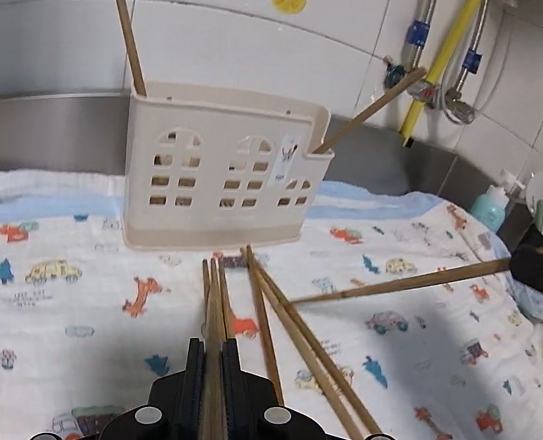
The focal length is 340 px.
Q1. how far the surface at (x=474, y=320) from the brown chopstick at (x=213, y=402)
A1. about 40.5 centimetres

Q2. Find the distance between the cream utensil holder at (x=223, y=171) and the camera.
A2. about 27.9 centimetres

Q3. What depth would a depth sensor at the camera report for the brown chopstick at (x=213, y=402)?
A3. about 8.0 centimetres

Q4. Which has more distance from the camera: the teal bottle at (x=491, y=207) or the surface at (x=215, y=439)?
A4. the teal bottle at (x=491, y=207)

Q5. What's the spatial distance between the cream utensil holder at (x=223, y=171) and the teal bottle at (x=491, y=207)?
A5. about 50.5 centimetres

